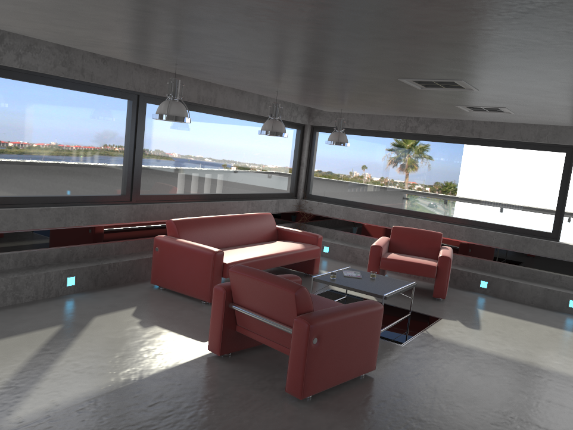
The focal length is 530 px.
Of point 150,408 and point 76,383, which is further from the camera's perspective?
point 76,383

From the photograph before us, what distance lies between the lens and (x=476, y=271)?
28.2 ft

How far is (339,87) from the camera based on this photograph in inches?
223

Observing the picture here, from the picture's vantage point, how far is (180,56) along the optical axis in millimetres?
4759

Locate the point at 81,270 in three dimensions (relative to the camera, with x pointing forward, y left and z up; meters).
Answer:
(6.18, 2.41, -0.65)

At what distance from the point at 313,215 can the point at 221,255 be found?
4.51 m

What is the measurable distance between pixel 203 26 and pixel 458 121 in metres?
6.50

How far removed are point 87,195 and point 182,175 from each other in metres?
1.71

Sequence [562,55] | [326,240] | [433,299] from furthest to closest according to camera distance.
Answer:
[326,240]
[433,299]
[562,55]

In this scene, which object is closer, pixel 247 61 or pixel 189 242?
pixel 247 61

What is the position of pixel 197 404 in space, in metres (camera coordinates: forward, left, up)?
(3.88, 0.66, -1.39)

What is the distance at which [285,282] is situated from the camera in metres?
4.20

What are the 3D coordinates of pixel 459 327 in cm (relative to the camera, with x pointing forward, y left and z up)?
(648, -212, -138)

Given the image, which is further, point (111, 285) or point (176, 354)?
point (111, 285)

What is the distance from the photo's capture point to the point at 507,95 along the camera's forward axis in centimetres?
495

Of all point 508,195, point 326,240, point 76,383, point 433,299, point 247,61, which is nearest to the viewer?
point 76,383

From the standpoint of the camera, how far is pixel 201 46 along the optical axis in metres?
4.13

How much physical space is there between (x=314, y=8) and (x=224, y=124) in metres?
6.05

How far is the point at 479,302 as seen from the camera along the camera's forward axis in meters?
7.86

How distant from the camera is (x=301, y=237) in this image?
8.32 metres

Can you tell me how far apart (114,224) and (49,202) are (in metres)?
0.93

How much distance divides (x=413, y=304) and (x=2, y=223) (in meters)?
5.22

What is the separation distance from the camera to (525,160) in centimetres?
855
